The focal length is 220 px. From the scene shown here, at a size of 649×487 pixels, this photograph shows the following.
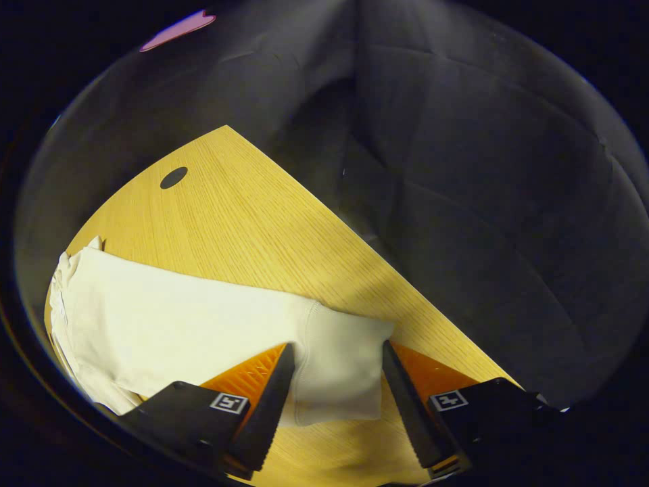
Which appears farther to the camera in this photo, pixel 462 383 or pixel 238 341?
pixel 238 341

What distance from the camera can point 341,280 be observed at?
0.165 metres

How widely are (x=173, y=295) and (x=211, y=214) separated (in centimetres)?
11.1

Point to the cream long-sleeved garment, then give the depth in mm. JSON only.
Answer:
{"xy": [174, 325], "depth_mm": 146}

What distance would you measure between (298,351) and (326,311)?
0.039m

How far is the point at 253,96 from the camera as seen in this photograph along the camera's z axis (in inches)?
14.25

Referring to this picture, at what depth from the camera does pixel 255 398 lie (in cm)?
6.6

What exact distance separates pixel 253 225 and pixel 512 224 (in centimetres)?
41.6

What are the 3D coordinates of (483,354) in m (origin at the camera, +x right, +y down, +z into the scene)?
(0.121, 0.098, 0.114)

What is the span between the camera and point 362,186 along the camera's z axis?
681 millimetres

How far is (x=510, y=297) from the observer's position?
1.142 ft

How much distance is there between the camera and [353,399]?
0.107 m

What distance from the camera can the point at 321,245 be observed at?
0.184m

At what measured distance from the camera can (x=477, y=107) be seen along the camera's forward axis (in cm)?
20.9

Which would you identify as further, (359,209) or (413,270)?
(359,209)

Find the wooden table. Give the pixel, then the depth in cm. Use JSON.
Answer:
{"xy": [255, 223], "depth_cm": 21.0}

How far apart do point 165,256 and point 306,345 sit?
18.9 cm

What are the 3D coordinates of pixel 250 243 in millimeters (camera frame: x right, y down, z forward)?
(-70, 0, 197)

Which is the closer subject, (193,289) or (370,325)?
(370,325)
